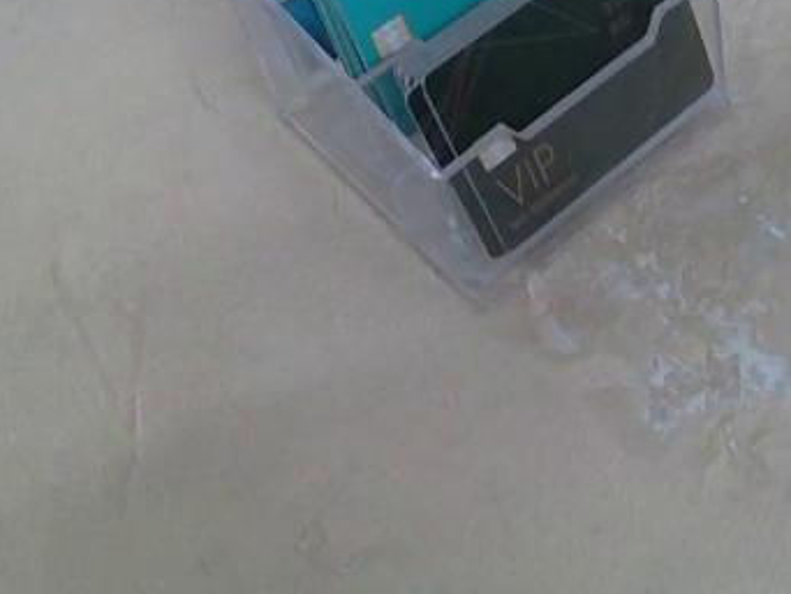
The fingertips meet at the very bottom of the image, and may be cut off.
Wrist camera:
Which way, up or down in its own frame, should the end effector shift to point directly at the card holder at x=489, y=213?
Down.
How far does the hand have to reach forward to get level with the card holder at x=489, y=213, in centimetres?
14.9 centimeters.
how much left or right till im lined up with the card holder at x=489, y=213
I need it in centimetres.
Right 2.3 centimeters.
